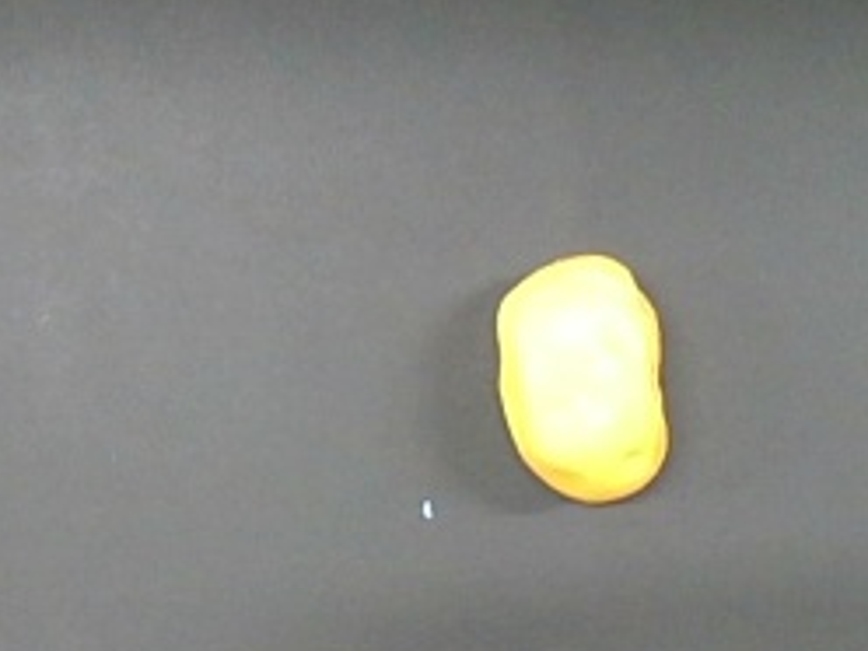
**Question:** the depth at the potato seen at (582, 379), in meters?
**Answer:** approx. 0.500 meters

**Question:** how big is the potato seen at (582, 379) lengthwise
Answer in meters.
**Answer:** approx. 0.095 meters

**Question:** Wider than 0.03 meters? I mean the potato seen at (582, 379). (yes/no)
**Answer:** yes

